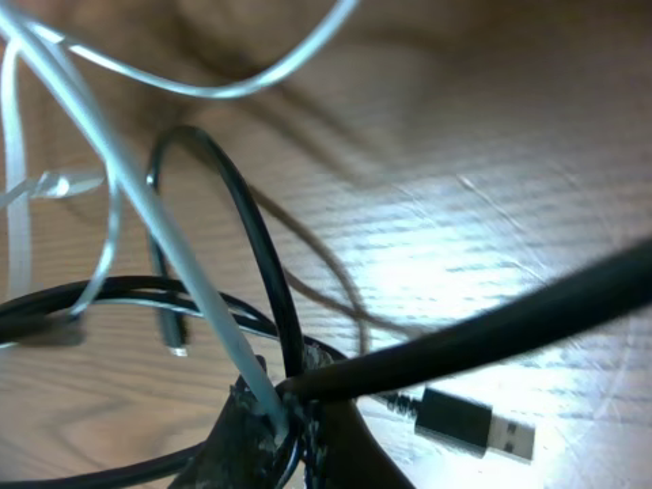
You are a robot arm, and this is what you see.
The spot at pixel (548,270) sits 14 cm from the camera.
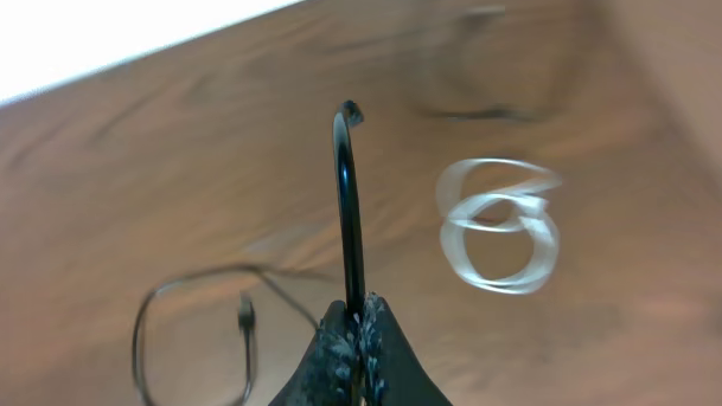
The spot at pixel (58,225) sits 45 cm from the camera.
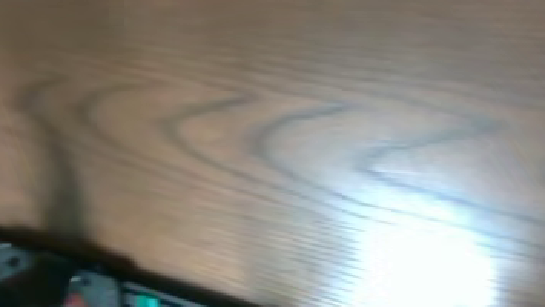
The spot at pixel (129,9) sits 47 cm from the camera.
